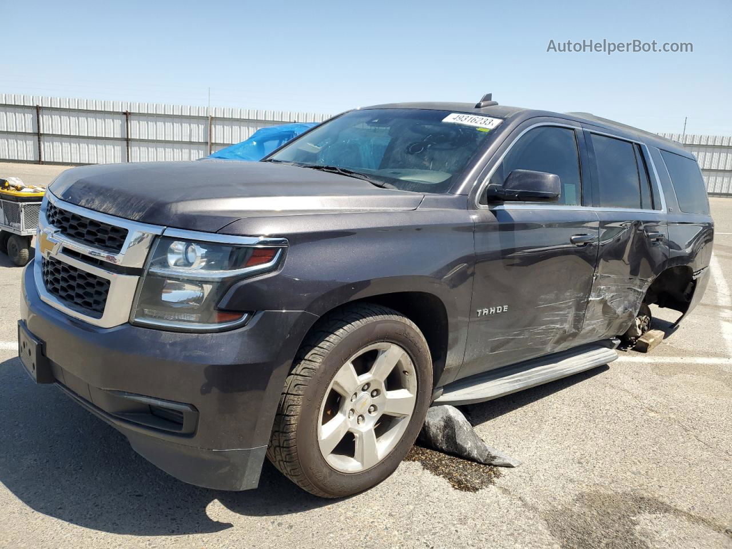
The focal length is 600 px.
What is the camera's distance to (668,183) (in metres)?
4.98

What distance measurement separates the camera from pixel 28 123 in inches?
935

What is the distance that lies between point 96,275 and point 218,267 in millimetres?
536

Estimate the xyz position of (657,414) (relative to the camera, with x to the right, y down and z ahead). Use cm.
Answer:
(200, 97, 412)

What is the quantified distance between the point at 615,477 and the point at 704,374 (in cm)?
240

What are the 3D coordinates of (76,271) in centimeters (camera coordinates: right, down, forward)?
(-121, -1, 251)

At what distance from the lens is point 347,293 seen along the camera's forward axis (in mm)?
2496

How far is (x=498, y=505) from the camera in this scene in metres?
2.84

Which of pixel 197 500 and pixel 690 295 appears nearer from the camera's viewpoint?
pixel 197 500

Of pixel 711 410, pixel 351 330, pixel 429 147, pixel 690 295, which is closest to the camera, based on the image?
pixel 351 330

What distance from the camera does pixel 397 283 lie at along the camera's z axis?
2693 mm

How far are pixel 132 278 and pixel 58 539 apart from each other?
1076 millimetres

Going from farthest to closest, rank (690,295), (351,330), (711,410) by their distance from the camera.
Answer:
(690,295)
(711,410)
(351,330)

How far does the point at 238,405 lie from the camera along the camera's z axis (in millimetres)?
2264

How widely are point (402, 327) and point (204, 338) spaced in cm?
93

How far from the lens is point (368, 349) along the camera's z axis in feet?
8.68

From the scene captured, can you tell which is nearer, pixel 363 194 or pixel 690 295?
pixel 363 194

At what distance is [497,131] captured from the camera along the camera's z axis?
340 cm

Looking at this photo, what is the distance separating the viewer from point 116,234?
2361 mm

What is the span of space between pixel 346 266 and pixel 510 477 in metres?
1.50

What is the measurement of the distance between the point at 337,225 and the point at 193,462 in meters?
1.09

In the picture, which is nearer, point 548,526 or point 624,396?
point 548,526

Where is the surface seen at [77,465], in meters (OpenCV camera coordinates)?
(-1.39, 0.92, 2.88)
